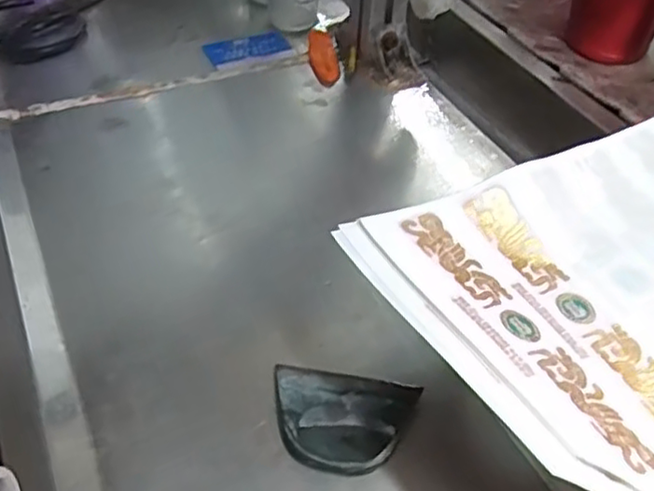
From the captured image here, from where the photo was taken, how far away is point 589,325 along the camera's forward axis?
0.372m

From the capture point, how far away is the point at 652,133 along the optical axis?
479 mm

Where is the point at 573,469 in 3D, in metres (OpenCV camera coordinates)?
(0.101, 0.092, 0.278)

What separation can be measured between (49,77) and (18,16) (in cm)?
11.1

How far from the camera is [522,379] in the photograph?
317mm

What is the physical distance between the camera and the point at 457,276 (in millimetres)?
363

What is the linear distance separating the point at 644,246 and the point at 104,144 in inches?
16.06

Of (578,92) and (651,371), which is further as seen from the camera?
(578,92)

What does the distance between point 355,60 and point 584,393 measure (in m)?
0.439

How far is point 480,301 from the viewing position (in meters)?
0.352

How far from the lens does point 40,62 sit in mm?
635

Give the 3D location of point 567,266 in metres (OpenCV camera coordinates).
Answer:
(0.141, 0.012, 0.399)

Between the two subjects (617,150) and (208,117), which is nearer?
(617,150)

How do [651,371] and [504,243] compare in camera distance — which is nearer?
[651,371]

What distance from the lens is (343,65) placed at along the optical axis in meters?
0.657

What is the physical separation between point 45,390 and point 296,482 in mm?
453

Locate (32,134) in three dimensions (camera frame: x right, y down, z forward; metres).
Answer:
(-0.248, -0.093, 0.553)

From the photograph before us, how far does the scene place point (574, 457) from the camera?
283 mm

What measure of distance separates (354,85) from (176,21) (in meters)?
0.214

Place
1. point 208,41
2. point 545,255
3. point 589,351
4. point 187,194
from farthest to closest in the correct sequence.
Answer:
point 208,41 > point 187,194 > point 545,255 > point 589,351

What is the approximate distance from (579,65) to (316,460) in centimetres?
45.5

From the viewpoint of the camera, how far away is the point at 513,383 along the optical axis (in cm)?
31.4

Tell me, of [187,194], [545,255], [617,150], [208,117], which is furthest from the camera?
[208,117]
